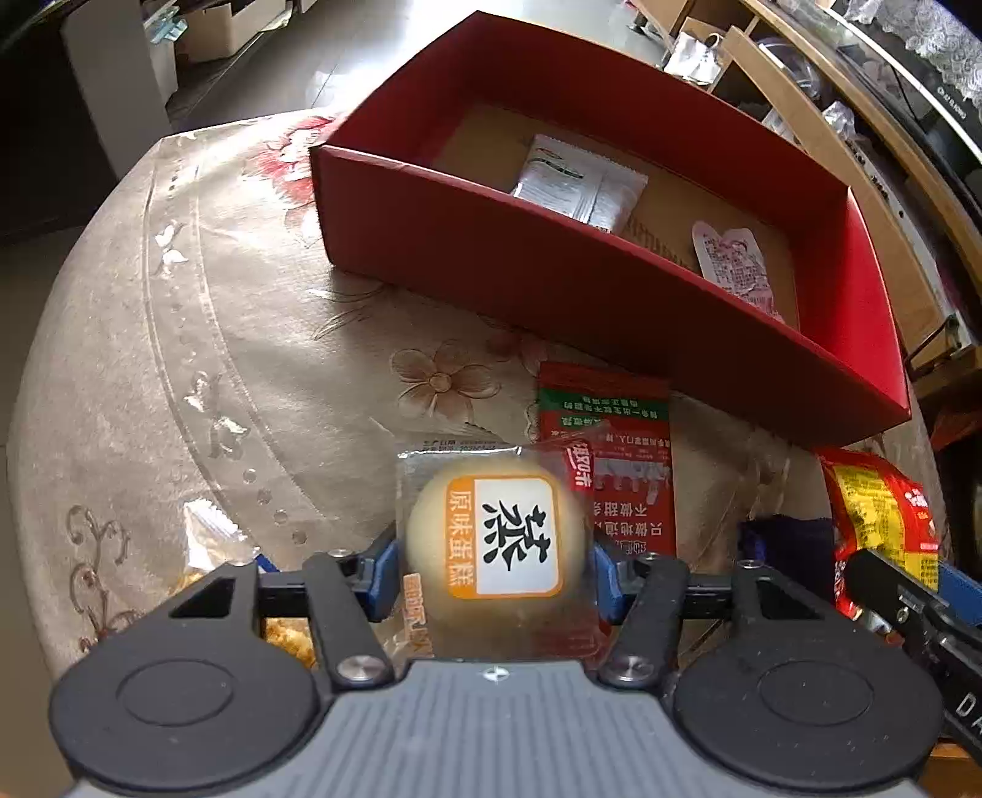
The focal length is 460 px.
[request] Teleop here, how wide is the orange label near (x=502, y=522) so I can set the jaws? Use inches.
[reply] 1.2 inches.
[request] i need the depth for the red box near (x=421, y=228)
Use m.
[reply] 0.147 metres.
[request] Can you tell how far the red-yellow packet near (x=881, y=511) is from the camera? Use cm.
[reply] 12.8 centimetres.
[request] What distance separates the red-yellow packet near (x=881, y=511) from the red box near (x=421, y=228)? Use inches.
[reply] 8.0 inches.
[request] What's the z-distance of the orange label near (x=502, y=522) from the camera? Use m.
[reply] 0.117 metres.
